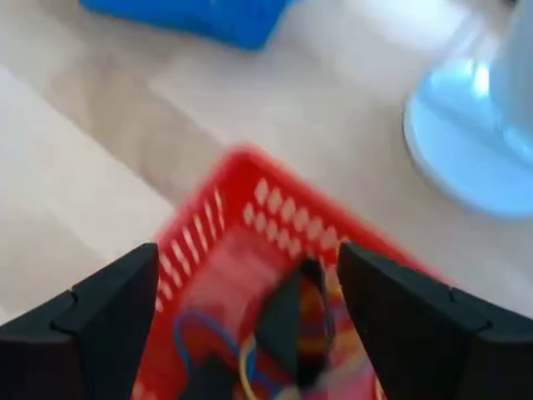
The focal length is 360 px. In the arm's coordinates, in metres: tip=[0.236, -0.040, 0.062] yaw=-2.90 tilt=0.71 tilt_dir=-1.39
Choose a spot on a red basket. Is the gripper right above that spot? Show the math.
Red basket: pixel (251, 196)
Going straight down, the gripper lands at: (232, 288)
Gap right in the image ≈ 0.006 m
Gap up in the image ≈ 0.039 m
Image right, in the arm's axes = (cos(yaw), sin(yaw)) = (cos(-2.90), sin(-2.90)) = (-0.971, -0.239)
Image up, in the arm's axes = (-sin(yaw), cos(yaw)) = (0.239, -0.971)
Move = gap right * image right + gap up * image up = 0.006 * (-0.971, -0.239) + 0.039 * (0.239, -0.971) = (0.003, -0.039) m
New position = tip + move = (0.236, -0.040) + (0.003, -0.039) = (0.239, -0.079) m
Distance to move = sqrt(0.003^2 + (-0.039)^2) = 0.039 m
Lined up (within 0.02 m)? 0.039 >= 0.02, so no
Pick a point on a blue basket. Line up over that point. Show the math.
Blue basket: pixel (237, 21)
Going straight down, the gripper lands at: (232, 288)
Gap right in the image ≈ 0.002 m
Gap up in the image ≈ 0.151 m
Image right, in the arm's axes = (cos(yaw), sin(yaw)) = (cos(-2.90), sin(-2.90)) = (-0.971, -0.239)
Image up, in the arm's axes = (-sin(yaw), cos(yaw)) = (0.239, -0.971)
Move = gap right * image right + gap up * image up = 0.002 * (-0.971, -0.239) + 0.151 * (0.239, -0.971) = (0.034, -0.147) m
New position = tip + move = (0.236, -0.040) + (0.034, -0.147) = (0.270, -0.187) m
Distance to move = sqrt(0.034^2 + (-0.147)^2) = 0.151 m
Lined up before moving (within 0.02 m)? 0.151 >= 0.02, so no
